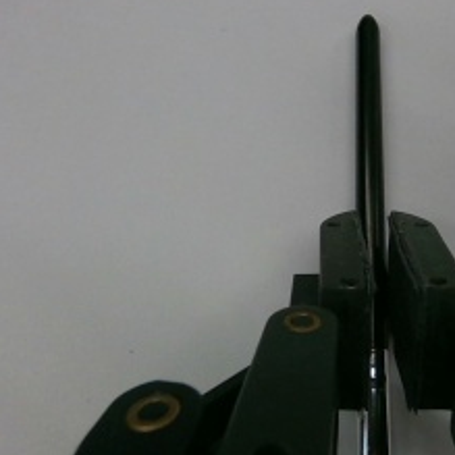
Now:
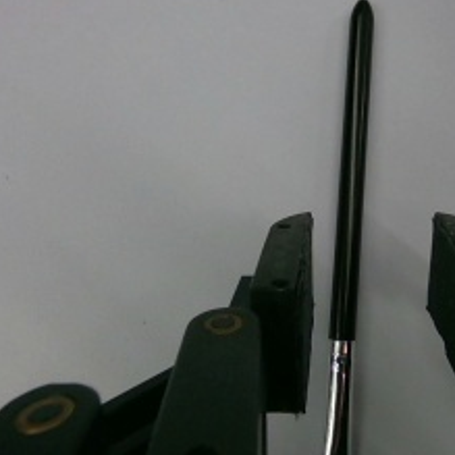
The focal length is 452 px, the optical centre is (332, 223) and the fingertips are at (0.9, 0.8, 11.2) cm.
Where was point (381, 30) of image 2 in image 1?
[387, 44]
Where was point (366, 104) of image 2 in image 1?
[379, 109]
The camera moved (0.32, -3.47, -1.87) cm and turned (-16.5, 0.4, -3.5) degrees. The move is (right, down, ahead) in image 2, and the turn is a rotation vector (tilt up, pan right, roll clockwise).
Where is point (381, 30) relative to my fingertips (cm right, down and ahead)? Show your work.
Same point in image 1: (387, 44)
Lens distortion: small
Corrected for the turn = (387, 44) rotated by (16.5, -0.4, 3.5) degrees = (411, -126)
Shift in y = -126 - 30 = -156 px
Pixels from centre = -126 - 223 = -349 px
Depth = (focal length × move down - pixels from centre × move ahead) / shift = (452 × (-3.47) - (-349) × (-1.87)) / (-156) = (-1568.44 - 652.63) / (-156) = -2221.07 / (-156) = 14.2 cm
Right of the camera = (x - centre x) × depth / focal length = (381 - 332) × 14.2 / 452 = 1.5 cm
Down from the camera = (y - centre y) × depth / focal length = (30 - 223) × 14.2 / 452 = -6.1 cm
Offset = (right, down, depth) - fingertips = (1.5, -6.1, 14.2) - (0.9, 0.8, 11.2) = (0.6, -6.9, 3.0) cm
Would closing now pinch that exact spot? no
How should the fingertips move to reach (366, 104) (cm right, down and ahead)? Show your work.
Same point in image 1: (379, 109)
Lens distortion: small
Corrected for the turn = (379, 109) rotated by (16.5, -0.4, 3.5) degrees = (394, -41)
Shift in y = -41 - 104 = -145 px
Pixels from centre = -41 - 223 = -264 px
Depth = (focal length × move down - pixels from centre × move ahead) / shift = (452 × (-3.47) - (-264) × (-1.87)) / (-145) = (-1568.44 - 493.68) / (-145) = -2062.12 / (-145) = 14.2 cm
Right of the camera = (x - centre x) × depth / focal length = (366 - 332) × 14.2 / 452 = 1.1 cm
Down from the camera = (y - centre y) × depth / focal length = (104 - 223) × 14.2 / 452 = -3.7 cm
Offset = (right, down, depth) - fingertips = (1.1, -3.7, 14.2) - (0.9, 0.8, 11.2) = (0.2, -4.5, 3.0) cm
Would closing now pinch that exact spot? no
